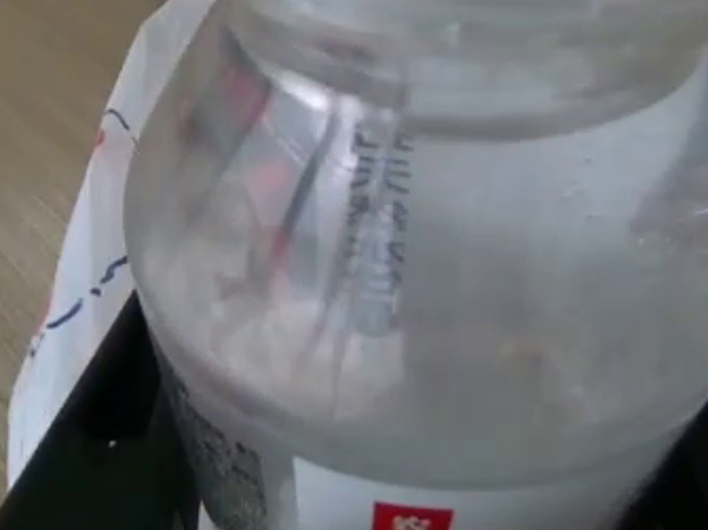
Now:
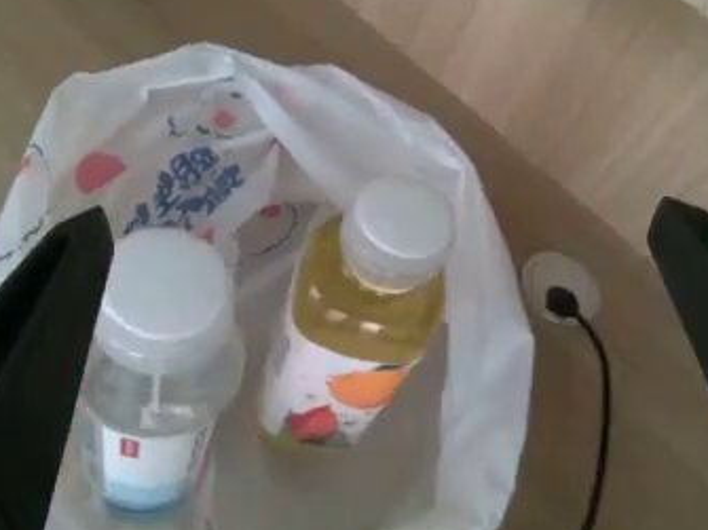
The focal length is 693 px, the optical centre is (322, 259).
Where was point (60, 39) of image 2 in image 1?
hidden
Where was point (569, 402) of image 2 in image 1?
out of view
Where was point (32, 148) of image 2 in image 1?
[109, 116]
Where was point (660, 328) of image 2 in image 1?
out of view
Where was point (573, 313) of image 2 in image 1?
out of view
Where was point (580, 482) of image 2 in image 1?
out of view
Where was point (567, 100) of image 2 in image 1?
out of view
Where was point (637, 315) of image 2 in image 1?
out of view
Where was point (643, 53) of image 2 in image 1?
out of view
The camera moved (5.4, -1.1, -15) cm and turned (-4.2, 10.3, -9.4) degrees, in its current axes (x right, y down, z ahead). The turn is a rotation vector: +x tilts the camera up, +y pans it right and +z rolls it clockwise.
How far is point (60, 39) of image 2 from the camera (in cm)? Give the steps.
In image 1: hidden, so can't triangulate
Depth by eye: about 50.2 cm
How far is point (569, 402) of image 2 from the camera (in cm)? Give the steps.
In image 1: out of view, so can't triangulate
Depth by eye: about 42.3 cm
